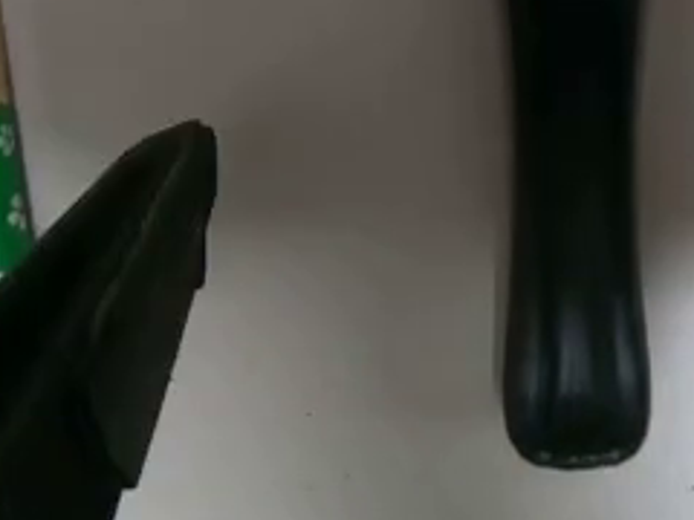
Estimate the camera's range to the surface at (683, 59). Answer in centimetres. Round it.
Roughly 13 centimetres from the viewpoint.
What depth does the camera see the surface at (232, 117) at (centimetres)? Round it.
That's 15 centimetres.
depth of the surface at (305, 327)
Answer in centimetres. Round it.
The depth is 16 centimetres.
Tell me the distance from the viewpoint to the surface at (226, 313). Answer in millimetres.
158 millimetres or so.
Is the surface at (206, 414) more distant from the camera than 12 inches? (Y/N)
N
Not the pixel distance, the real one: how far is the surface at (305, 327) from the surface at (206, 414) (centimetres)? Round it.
The distance is about 2 centimetres.
